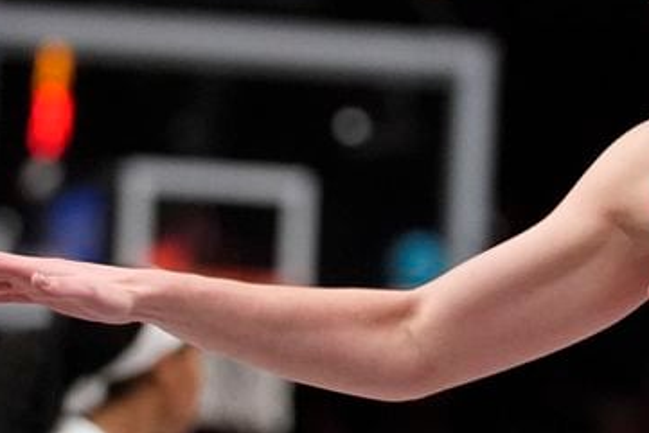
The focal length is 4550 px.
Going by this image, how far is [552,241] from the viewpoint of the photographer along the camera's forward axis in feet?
20.0

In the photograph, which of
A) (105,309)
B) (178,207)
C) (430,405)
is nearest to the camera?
(105,309)

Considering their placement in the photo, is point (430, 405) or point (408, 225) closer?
point (408, 225)

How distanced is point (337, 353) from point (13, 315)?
976 centimetres

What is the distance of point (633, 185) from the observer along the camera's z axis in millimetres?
6033

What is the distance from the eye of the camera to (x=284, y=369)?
5984 mm

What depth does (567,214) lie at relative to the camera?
6134mm

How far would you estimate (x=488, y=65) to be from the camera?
16.3 metres

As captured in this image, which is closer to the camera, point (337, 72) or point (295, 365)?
point (295, 365)

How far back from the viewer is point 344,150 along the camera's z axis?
16504mm

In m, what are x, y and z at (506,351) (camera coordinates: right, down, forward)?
(0.24, 0.18, 6.14)

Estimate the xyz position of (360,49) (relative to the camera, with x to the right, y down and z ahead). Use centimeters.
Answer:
(13, -60, 1630)

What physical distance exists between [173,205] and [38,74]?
0.67 m

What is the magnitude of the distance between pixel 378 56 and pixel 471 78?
35 cm

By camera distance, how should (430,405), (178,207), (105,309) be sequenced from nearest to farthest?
(105,309) < (178,207) < (430,405)

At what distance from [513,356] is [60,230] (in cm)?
1005

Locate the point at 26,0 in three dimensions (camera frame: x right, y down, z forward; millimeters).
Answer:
(-1080, -781, 16519)

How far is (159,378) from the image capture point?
31.1 ft

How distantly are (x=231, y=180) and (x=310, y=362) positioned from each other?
10.3 metres

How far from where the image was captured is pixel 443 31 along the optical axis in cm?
1668

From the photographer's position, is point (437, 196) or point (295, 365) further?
point (437, 196)

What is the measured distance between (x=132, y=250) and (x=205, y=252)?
1.38ft

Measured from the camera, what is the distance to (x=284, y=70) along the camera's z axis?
1634 cm
